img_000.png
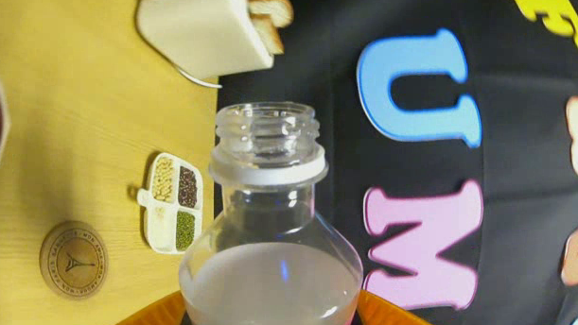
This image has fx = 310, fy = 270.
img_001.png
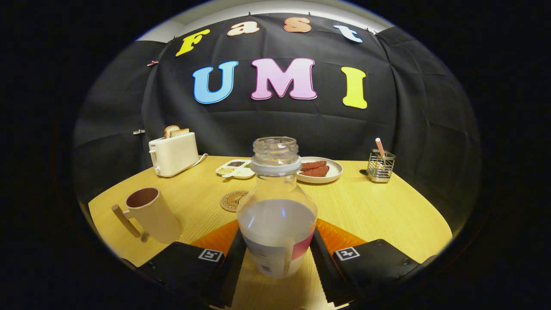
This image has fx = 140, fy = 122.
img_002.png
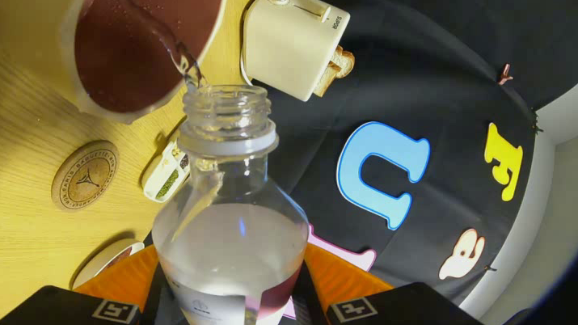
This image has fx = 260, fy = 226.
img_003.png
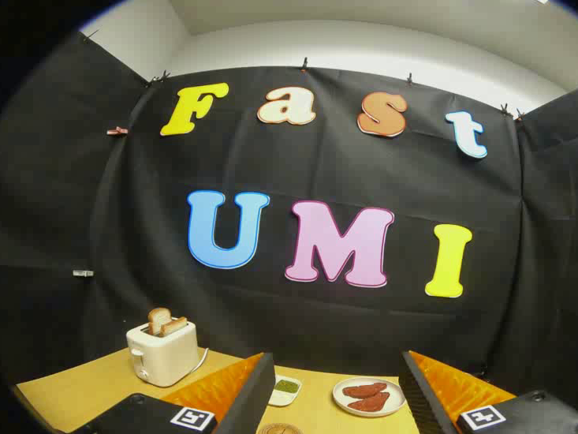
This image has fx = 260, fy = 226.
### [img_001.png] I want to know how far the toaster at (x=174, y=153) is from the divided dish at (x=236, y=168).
About 26.4 centimetres.

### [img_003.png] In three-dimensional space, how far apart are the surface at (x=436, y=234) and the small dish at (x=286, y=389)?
About 74.4 centimetres.

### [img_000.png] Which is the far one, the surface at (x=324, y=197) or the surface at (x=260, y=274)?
The surface at (x=324, y=197).

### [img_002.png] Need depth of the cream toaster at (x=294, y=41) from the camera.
About 36.1 centimetres.

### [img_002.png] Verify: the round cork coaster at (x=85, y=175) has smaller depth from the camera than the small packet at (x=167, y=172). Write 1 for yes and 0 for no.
1

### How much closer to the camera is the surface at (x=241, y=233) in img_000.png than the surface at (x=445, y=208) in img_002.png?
71.8 centimetres.

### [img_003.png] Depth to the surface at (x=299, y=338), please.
About 79.2 centimetres.

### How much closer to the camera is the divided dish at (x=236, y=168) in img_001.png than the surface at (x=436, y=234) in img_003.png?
32.0 centimetres.

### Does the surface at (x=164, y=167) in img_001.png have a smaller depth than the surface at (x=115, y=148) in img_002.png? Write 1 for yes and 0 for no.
0

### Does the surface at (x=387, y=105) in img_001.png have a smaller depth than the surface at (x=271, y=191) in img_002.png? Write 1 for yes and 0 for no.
0

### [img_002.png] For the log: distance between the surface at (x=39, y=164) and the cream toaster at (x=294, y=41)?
About 37.4 centimetres.

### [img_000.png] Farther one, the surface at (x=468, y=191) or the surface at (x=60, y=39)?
The surface at (x=468, y=191).

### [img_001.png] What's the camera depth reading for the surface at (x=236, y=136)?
About 73.6 centimetres.

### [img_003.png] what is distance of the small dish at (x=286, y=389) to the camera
About 51.8 centimetres.

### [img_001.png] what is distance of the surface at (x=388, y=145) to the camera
About 66.7 centimetres.

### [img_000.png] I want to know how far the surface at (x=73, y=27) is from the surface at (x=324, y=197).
About 59.0 centimetres.

